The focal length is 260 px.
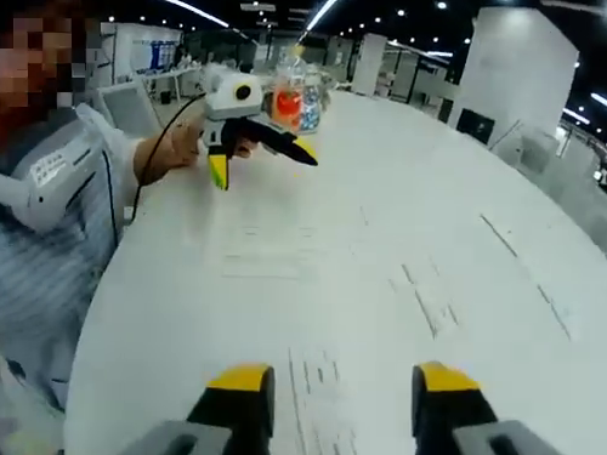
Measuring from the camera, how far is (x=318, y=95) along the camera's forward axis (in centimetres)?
57.8

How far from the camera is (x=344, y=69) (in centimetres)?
487.0

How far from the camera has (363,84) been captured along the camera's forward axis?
522.0cm

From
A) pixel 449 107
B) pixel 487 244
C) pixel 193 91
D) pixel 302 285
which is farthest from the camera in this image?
pixel 193 91

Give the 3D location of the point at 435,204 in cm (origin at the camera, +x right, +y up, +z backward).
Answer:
(22.8, 4.3, -40.5)

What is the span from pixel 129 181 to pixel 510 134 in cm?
297.9

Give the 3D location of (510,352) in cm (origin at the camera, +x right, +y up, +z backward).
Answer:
(21.2, -13.0, -17.8)

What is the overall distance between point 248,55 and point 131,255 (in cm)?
594.9

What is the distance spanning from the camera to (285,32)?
14.529ft

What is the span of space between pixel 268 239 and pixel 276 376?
157mm

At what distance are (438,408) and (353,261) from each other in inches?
8.45

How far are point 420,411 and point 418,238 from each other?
281 millimetres

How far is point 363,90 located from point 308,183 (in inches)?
235.71

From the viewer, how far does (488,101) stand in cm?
205.4

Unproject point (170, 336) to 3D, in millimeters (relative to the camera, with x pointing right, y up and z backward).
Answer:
(-115, -88, -182)

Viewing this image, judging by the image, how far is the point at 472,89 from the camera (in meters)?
2.254

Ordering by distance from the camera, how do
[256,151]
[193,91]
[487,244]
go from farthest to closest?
[193,91], [256,151], [487,244]

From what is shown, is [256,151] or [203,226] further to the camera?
[256,151]

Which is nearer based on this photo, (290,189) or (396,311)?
(396,311)

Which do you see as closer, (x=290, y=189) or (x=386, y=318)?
(x=386, y=318)

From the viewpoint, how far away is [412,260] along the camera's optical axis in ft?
0.928

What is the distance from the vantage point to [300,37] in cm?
447.8

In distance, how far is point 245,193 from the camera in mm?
364
